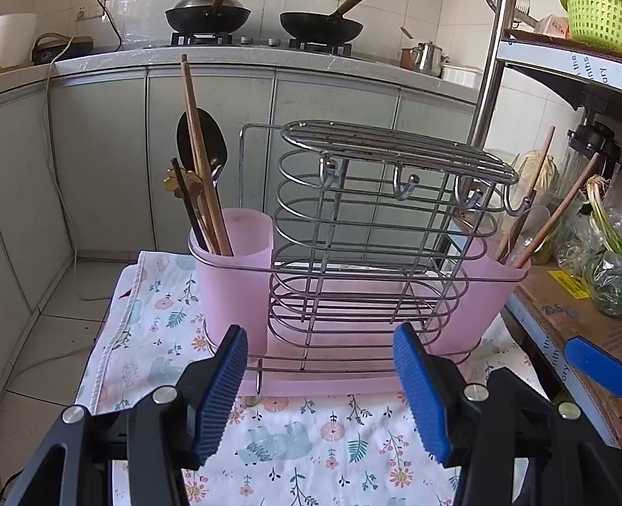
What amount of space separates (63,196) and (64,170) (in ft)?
0.338

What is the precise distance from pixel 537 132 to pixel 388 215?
2.006ft

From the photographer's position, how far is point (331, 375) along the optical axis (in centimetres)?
28.6

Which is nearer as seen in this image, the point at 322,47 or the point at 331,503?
the point at 331,503

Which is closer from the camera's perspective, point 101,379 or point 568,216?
point 101,379

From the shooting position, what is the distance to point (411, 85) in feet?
3.020

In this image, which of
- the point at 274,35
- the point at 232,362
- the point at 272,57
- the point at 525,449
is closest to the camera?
the point at 525,449

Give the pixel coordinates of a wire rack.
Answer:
(379, 226)

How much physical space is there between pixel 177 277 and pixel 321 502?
30.5 cm

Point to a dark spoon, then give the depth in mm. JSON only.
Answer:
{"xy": [213, 139], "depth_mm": 214}

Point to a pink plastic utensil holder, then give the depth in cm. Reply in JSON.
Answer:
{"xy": [240, 290], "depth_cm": 22.6}

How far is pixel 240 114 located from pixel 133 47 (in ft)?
2.726

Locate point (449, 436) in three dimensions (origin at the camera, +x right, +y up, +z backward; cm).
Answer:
(3.3, -4.5, -6.7)

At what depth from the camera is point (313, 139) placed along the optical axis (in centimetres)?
17.1

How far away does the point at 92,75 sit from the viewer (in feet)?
2.437

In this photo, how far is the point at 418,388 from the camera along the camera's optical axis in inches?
3.58

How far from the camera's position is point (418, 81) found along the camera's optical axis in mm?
916

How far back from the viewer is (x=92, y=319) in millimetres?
896

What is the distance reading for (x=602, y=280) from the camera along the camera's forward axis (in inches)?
15.19

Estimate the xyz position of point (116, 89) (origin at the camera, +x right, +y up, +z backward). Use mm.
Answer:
(-599, 491, -791)

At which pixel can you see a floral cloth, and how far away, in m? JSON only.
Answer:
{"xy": [315, 462], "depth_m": 0.242}
